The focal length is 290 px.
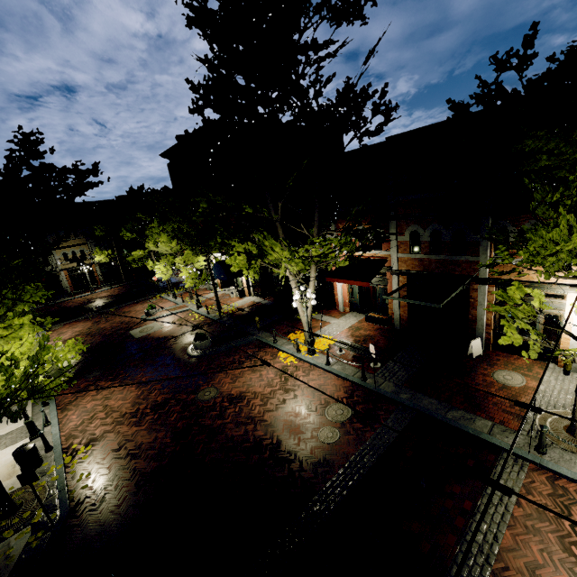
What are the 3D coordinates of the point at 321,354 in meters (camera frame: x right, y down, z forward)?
(1.67, 3.36, 14.64)

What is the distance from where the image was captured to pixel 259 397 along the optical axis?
12.4 m

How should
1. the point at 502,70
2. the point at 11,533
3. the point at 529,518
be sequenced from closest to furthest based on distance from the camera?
the point at 502,70, the point at 529,518, the point at 11,533

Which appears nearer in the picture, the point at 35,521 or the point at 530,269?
the point at 530,269

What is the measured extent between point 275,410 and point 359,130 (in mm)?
11281

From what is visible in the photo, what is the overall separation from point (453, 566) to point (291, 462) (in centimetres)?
454

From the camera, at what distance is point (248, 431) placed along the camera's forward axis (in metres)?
10.6

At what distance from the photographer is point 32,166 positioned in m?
7.34

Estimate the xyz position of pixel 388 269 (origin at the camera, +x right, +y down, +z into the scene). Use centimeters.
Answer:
(542, -105, 1570)

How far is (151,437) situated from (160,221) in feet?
63.9

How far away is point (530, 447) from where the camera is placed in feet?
26.9

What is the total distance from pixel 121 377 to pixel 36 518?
7876mm

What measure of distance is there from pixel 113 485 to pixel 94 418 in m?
4.52

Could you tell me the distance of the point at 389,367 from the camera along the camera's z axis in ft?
42.0

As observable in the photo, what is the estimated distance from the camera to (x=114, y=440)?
11.2 meters

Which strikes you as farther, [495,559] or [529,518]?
[529,518]

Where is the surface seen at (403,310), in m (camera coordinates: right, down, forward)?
(6.23, 1.20, 15.64)

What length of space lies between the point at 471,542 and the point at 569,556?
6747mm

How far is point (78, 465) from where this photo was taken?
10.3 metres

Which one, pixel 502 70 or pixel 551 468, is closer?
pixel 502 70

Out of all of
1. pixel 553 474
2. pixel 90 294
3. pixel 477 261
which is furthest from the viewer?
pixel 90 294

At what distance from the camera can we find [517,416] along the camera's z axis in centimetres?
931

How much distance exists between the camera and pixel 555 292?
1062 centimetres
